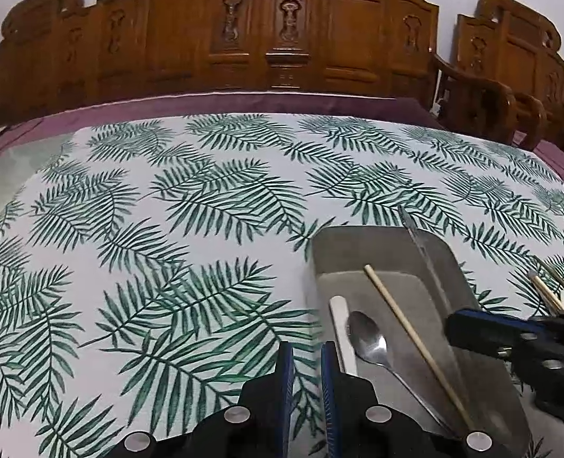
Which is nearest the camera out of the surface at 108,437 and the leaf-patterned tablecloth @ 124,282? -> The surface at 108,437
how far away is the tray @ 363,253 from the camera in this shot -> 28.6 centimeters
How far does the camera sit from the surface at 155,20? -> 104.4 centimeters
Find the distance between the tray @ 363,253 and the leaf-patterned tablecloth @ 124,282. -> 22.6 centimeters
